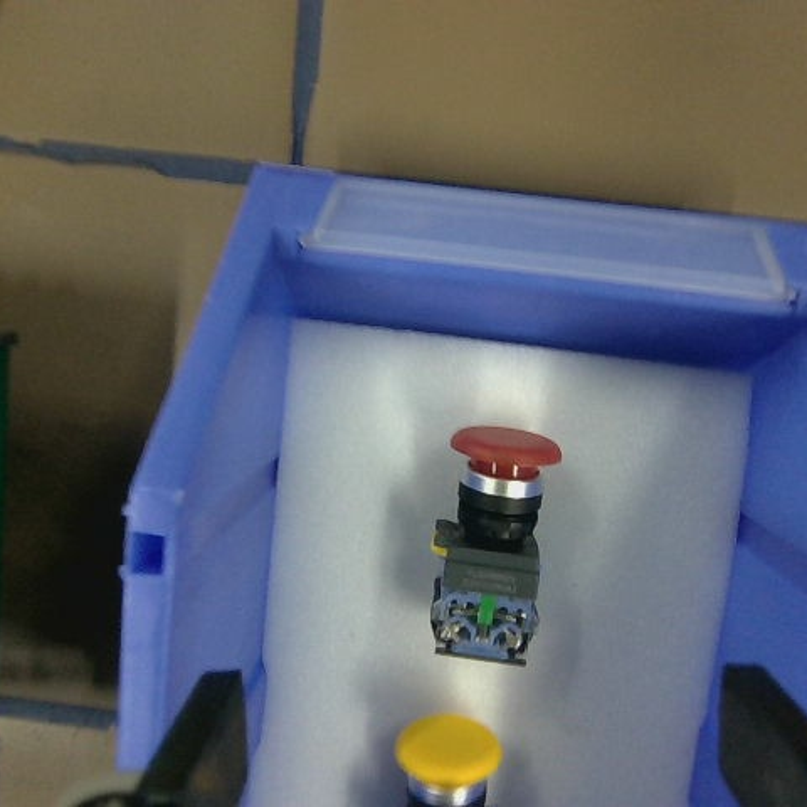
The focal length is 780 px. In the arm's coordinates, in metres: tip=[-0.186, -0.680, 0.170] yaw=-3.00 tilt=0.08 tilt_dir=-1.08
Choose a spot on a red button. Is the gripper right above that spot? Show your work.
Red button: pixel (501, 453)
Going straight down, the gripper lands at: (465, 564)
Offset right in the image ≈ 0.013 m
Offset up in the image ≈ 0.037 m
Image right, in the arm's axes = (cos(yaw), sin(yaw)) = (cos(-3.00), sin(-3.00)) = (-0.990, -0.141)
Image up, in the arm's axes = (-sin(yaw), cos(yaw)) = (0.141, -0.990)
Move = offset right × image right + offset up × image up = 0.013 × (-0.990, -0.141) + 0.037 × (0.141, -0.990) = (-0.008, -0.038) m
New position = tip + move = (-0.186, -0.680) + (-0.008, -0.038) = (-0.194, -0.718) m
Length of the move = √((-0.008)² + (-0.038)²) = 0.039 m
Lined up (within 0.02 m)? 0.039 ≥ 0.02, so no
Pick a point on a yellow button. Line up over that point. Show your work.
Yellow button: pixel (448, 752)
Going straight down, the gripper lands at: (465, 564)
Offset right in the image ≈ -0.007 m
Offset up in the image ≈ -0.071 m
Image right, in the arm's axes = (cos(yaw), sin(yaw)) = (cos(-3.00), sin(-3.00)) = (-0.990, -0.141)
Image up, in the arm's axes = (-sin(yaw), cos(yaw)) = (0.141, -0.990)
Move = offset right × image right + offset up × image up = -0.007 × (-0.990, -0.141) + (-0.071) × (0.141, -0.990) = (-0.003, 0.071) m
New position = tip + move = (-0.186, -0.680) + (-0.003, 0.071) = (-0.189, -0.609) m
Length of the move = √((-0.003)² + 0.071²) = 0.071 m
Lined up already (within 0.02 m)? 0.071 ≥ 0.02, so no
